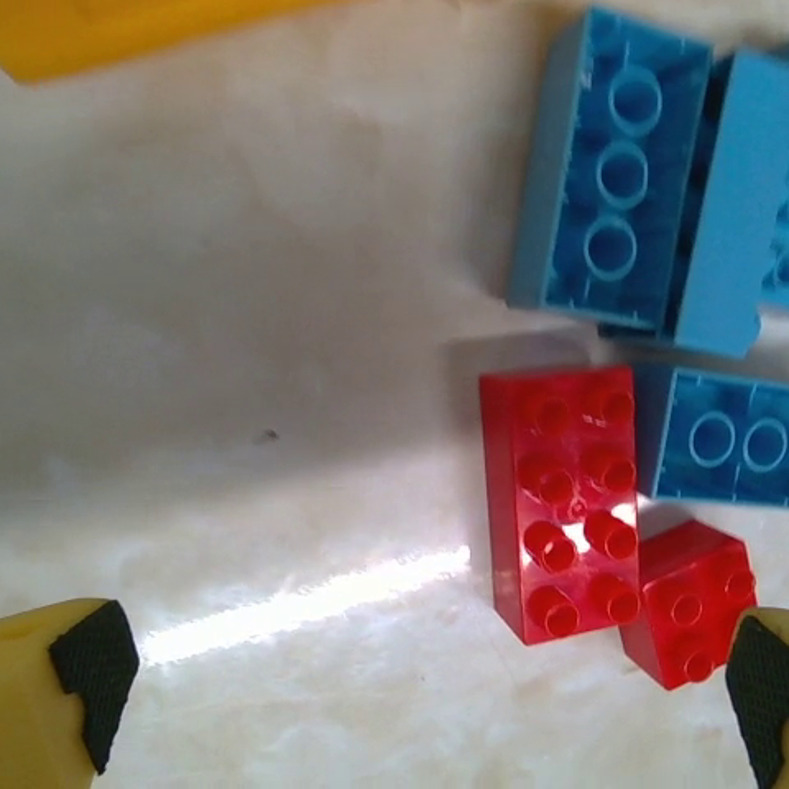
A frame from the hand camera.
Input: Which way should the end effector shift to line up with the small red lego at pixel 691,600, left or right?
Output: Right
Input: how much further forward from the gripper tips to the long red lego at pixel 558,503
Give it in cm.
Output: 5.3 centimeters
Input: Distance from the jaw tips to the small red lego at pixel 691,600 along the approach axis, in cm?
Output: 5.5 centimeters
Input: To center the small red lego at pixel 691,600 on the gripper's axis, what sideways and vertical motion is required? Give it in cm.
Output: 6.6 centimeters to the right and 4.5 centimeters down
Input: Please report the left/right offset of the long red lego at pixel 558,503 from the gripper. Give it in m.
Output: 0.029 meters to the right
